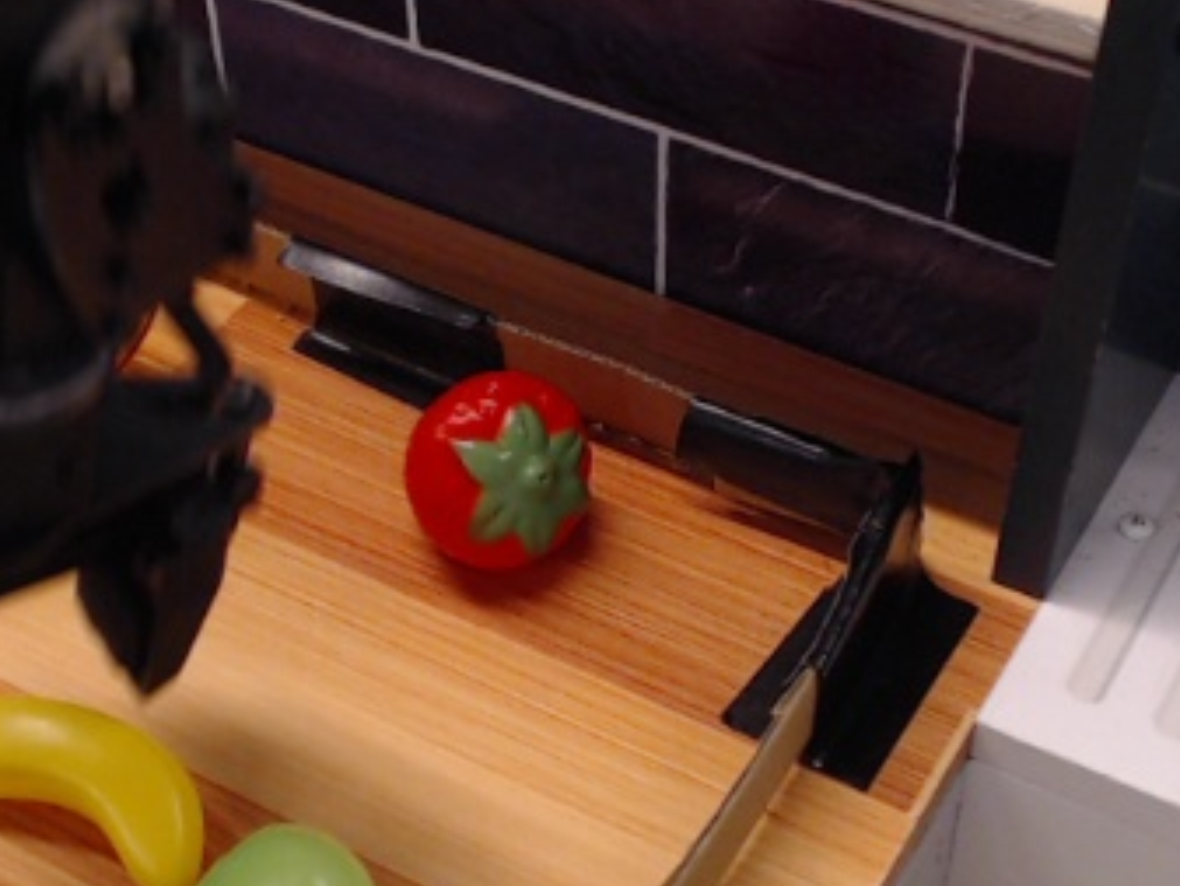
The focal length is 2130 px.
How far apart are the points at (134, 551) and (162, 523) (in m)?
0.013
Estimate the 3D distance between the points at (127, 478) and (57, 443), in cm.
2.6
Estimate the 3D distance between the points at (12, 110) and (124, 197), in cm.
4.2
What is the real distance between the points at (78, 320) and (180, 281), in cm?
1.5
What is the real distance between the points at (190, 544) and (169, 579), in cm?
0.9
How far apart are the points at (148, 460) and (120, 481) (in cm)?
0.6
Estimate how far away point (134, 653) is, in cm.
40.3
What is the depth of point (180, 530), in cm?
36.9
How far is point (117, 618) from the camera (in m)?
0.404
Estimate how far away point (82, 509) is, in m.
0.346
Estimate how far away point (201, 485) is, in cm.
37.2
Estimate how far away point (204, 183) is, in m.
0.292
